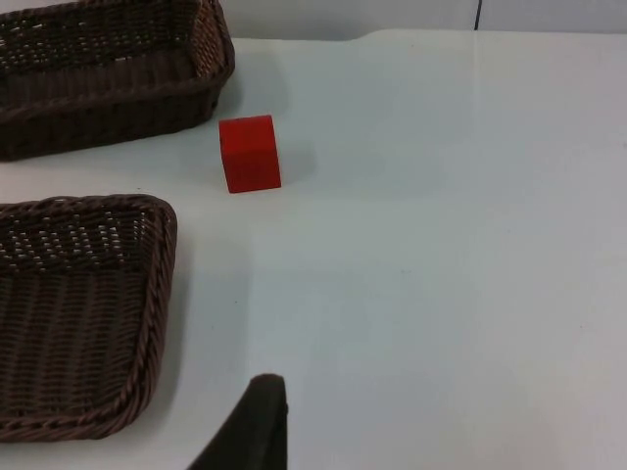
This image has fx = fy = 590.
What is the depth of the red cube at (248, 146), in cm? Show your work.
Physical span ≈ 6.7 cm
Opposite edges: (245, 117), (254, 190)
Apparent span = sqrt((254 - 245)^2 + (190 - 117)^2) = 74 px
Distance from the camera = focal length * physical span / apparent span = 590 * 6.7 / 74 = 53.4 cm
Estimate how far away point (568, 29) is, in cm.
70.5
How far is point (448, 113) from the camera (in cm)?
61.9
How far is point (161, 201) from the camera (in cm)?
46.5
